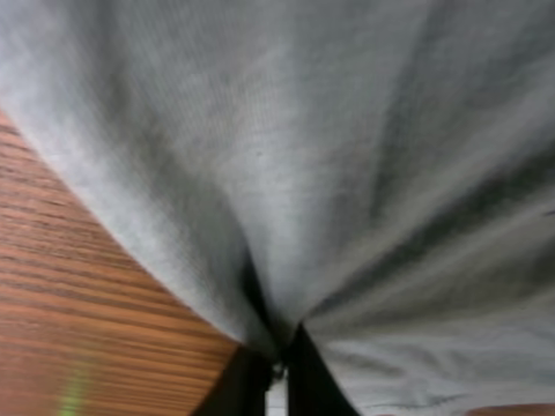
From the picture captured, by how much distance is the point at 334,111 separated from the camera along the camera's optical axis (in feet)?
0.204

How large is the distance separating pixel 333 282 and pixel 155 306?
4.2 cm

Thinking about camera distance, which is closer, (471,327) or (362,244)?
(362,244)

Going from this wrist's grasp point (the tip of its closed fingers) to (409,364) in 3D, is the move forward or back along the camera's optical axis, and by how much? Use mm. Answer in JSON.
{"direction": "forward", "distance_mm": 24}

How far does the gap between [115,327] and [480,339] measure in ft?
0.335

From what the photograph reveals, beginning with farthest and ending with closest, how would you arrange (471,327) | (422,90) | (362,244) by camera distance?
(471,327), (362,244), (422,90)

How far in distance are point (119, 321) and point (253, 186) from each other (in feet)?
0.168

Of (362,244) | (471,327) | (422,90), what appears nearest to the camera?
(422,90)

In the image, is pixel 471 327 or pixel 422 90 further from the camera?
pixel 471 327

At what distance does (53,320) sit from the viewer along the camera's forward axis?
3.56 inches

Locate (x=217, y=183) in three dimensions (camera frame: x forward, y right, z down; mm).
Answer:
(70, -11, -5)

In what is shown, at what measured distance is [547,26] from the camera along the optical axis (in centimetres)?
5.6

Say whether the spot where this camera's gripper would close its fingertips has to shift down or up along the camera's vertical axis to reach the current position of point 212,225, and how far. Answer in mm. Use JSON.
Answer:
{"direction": "up", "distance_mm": 31}

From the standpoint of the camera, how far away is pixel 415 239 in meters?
0.083

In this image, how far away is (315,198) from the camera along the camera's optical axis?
72 millimetres

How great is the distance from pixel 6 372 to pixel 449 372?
14.0cm

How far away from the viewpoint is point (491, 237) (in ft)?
0.274

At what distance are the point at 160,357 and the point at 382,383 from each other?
2.89 inches

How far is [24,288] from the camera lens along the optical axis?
8.1 centimetres

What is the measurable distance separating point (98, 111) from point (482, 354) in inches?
5.06

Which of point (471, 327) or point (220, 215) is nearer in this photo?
point (220, 215)

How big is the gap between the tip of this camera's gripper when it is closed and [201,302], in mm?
24

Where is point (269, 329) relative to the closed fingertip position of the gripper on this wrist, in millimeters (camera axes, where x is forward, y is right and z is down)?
(0, -1, -3)

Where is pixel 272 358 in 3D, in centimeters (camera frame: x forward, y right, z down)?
(9.6, -0.1, 3.9)

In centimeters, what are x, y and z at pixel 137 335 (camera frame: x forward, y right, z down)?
(9.7, -3.6, 3.3)

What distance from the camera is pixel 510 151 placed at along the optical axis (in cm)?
7.1

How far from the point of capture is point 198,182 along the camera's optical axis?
6.8 centimetres
